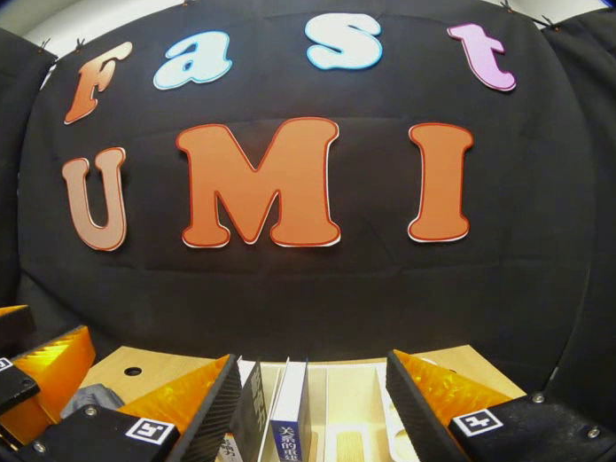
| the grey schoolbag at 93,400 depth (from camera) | 371 mm |
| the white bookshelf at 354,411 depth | 420 mm |
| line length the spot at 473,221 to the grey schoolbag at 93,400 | 986 mm |
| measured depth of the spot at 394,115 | 543 mm |
